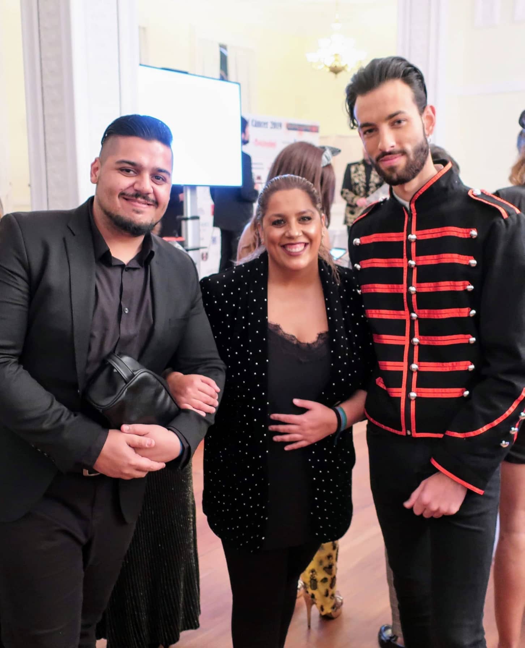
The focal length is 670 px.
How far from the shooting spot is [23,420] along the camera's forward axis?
4.66ft

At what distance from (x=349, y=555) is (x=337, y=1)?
854 centimetres

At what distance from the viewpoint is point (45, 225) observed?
59.7 inches

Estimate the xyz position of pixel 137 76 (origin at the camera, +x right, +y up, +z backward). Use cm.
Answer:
(-59, 116, -316)

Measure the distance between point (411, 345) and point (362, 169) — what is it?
166 inches

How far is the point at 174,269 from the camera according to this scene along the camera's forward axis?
1.70 meters

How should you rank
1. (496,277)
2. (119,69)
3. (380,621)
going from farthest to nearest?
1. (119,69)
2. (380,621)
3. (496,277)

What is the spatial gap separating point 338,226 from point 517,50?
676cm

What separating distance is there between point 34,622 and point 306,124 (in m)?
8.26

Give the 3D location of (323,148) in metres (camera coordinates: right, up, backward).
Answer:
(0.26, 0.75, -2.87)

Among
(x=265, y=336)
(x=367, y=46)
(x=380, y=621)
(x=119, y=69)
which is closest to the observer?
(x=265, y=336)

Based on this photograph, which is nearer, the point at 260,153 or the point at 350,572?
the point at 350,572

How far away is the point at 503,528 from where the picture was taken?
2111 mm

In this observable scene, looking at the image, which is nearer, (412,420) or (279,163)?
(412,420)

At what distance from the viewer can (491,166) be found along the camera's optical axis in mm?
4492

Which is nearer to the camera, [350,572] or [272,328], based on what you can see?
[272,328]

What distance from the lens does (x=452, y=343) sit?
1.55 metres

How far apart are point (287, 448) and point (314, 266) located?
0.51m

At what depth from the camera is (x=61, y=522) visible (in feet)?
5.04

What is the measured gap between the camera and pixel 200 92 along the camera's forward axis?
3410 mm

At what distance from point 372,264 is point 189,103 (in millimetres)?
2018

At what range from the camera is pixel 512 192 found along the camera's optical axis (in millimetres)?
2033

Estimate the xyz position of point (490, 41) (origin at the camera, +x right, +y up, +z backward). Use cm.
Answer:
(144, 178, -423)
